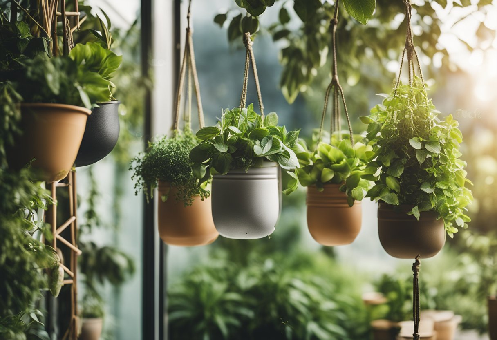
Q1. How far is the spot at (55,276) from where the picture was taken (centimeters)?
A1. 157.0 centimeters.

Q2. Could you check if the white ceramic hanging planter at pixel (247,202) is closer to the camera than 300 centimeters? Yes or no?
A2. Yes.

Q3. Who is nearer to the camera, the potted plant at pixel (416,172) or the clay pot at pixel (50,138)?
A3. The clay pot.

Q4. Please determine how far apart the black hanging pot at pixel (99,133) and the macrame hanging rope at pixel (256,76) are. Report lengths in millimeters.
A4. 461 millimeters.

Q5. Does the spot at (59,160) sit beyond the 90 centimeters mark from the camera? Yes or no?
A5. Yes.

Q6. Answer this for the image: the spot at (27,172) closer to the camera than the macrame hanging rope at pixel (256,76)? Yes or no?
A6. Yes.

